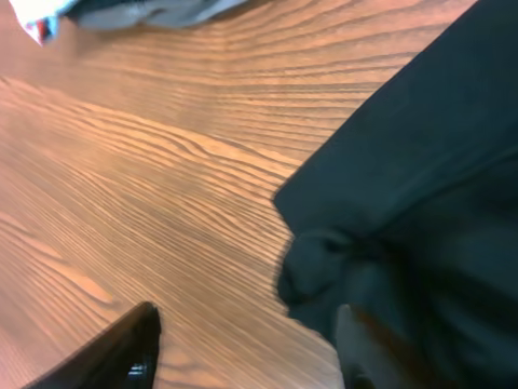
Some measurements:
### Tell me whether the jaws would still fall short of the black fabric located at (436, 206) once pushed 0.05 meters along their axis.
yes

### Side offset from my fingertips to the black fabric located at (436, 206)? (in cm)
right: 10.1

